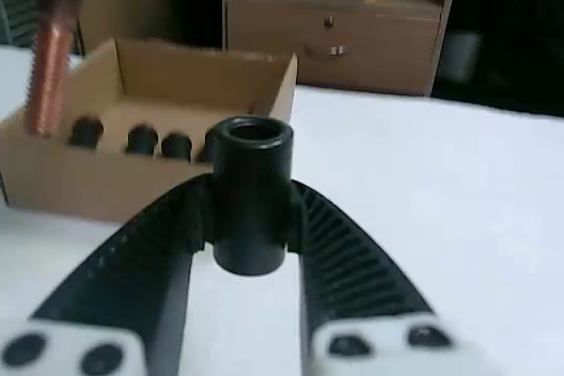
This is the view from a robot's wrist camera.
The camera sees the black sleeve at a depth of 0.119 m.
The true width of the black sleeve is 0.020 m.
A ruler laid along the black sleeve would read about 0.043 m.
